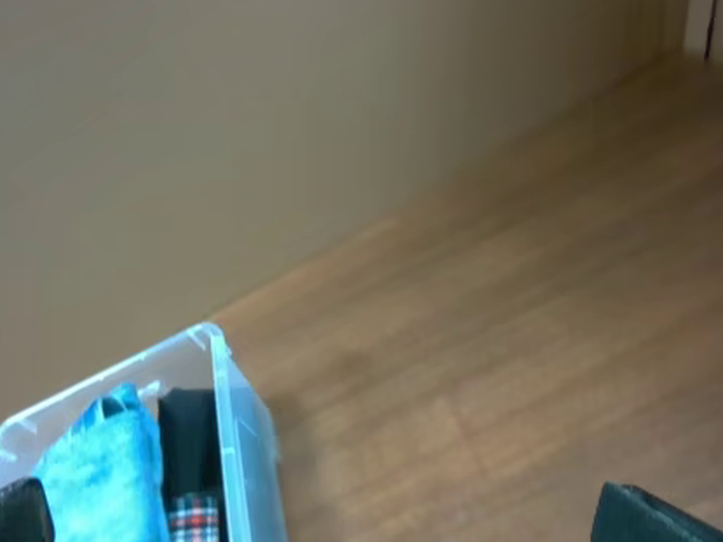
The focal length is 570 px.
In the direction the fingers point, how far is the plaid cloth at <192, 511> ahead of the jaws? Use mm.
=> 258 millimeters.
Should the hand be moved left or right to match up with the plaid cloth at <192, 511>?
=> It's left for the plaid cloth at <192, 511>.
